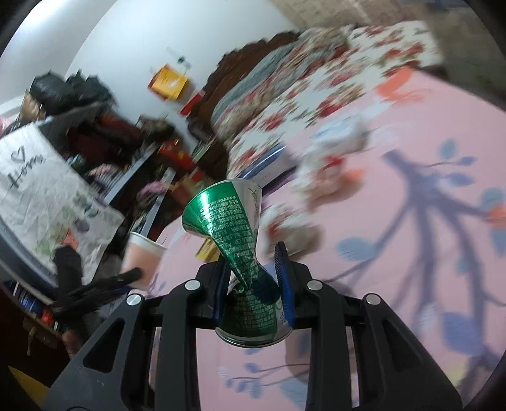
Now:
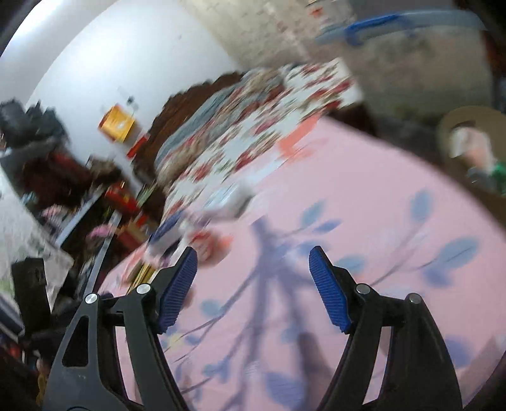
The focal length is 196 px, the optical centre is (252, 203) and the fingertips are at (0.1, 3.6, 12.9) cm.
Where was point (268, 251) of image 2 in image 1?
[417, 181]
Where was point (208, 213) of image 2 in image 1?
[329, 142]
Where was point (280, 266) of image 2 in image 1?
[435, 196]
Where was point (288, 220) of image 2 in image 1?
[426, 153]
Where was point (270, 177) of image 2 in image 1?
[385, 115]
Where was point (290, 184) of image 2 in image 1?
[412, 122]
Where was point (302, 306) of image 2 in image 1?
[469, 233]
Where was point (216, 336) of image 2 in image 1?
[373, 282]
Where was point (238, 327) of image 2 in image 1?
[402, 268]
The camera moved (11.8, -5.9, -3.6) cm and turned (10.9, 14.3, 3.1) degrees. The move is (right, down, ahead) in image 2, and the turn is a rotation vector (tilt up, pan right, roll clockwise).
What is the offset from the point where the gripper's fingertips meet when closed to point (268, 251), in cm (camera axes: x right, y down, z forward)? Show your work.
Match in image 1: (417, 181)
Lens distortion: too large to triangulate
Depth ≈ 23.7 cm
Right of the camera ≈ 1.9 cm
Down from the camera ≈ 6.0 cm
Offset = (right, down, depth) - fingertips = (1.9, 6.0, 23.7) - (0.1, 3.6, 12.9) = (1.8, 2.4, 10.8) cm
If I closed now, would that point be between the fingertips? no
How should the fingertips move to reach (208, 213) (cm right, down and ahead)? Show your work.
Match in image 1: (329, 142)
Lens distortion: small
Without the rotation = (329, 142) rotated by (-10.9, -14.3, -3.1) degrees = (273, 181)
Shift in x = 273 - 208 = 65 px
Pixels from centre = 273 - 252 = 21 px
Depth = (focal length × move right - pixels from centre × move ahead) / shift = (196 × 11.8 - 21 × (-3.6)) / 65 = (2312.8 - (-75.6)) / 65 = 2388.4 / 65 = 36.7 cm
Right of the camera = (x - centre x) × depth / focal length = (208 - 252) × 36.7 / 196 = -8.2 cm
Down from the camera = (y - centre y) × depth / focal length = (213 - 203) × 36.7 / 196 = 1.9 cm
Offset = (right, down, depth) - fingertips = (-8.2, 1.9, 36.7) - (0.1, 3.6, 12.9) = (-8.3, -1.7, 23.8) cm
If I closed now, would that point be between the fingertips? no
